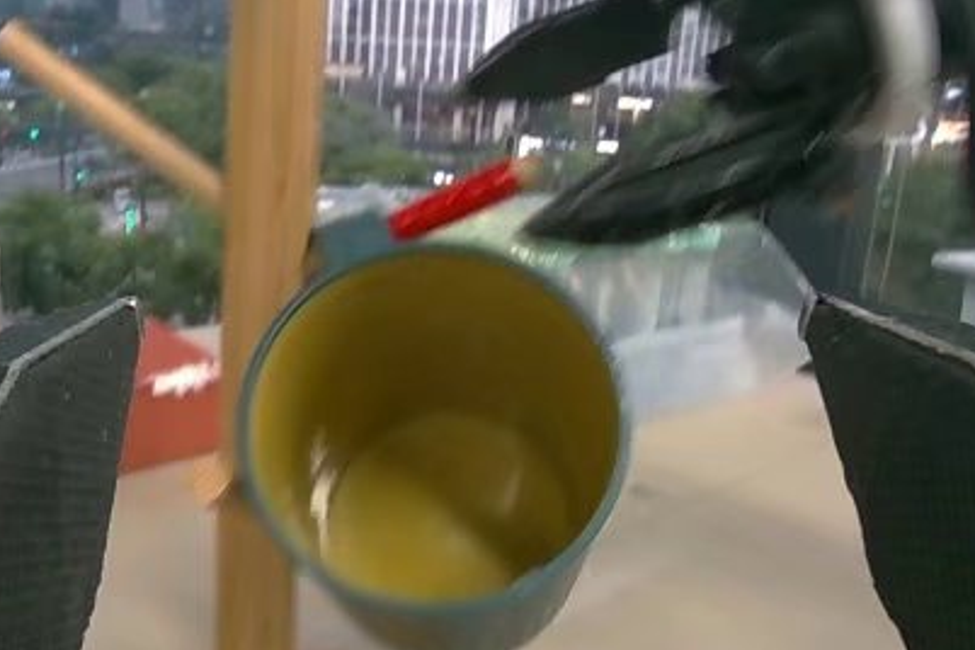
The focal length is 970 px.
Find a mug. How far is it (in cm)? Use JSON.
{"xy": [437, 449], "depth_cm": 24.1}
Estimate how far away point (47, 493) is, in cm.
7.5
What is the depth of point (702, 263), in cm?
62.4
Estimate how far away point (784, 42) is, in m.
0.25
